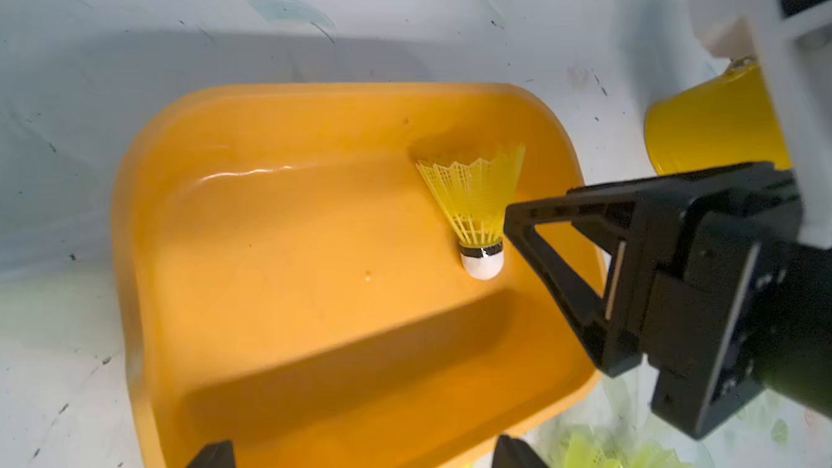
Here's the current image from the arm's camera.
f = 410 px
Distance from the fingertips to the yellow cup at 711,128: 41.2 cm.
The approach depth from the fingertips to the shallow yellow-orange plastic storage box at 321,344 is about 10.8 cm.
Compared with the fingertips, the shallow yellow-orange plastic storage box at 321,344 sits off to the side by 2.3 cm left.
